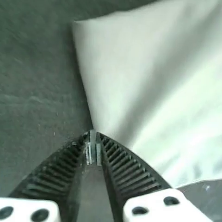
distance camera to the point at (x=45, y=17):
6.3 inches
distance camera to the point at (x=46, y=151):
7.9 inches
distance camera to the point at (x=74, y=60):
6.7 inches
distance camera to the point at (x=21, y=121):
7.5 inches
